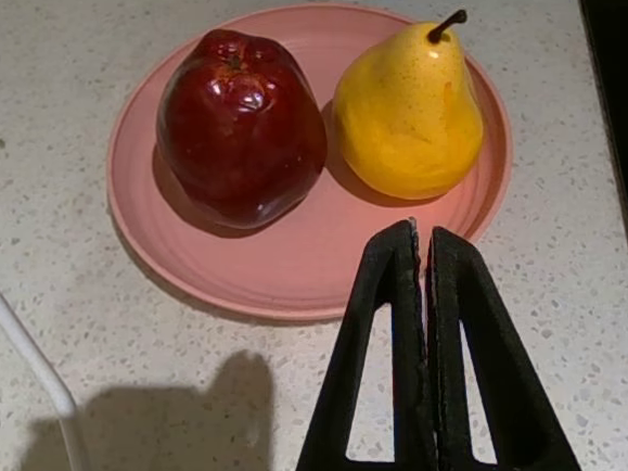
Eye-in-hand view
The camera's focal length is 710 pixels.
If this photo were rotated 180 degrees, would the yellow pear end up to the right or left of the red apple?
left
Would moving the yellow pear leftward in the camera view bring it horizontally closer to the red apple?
yes
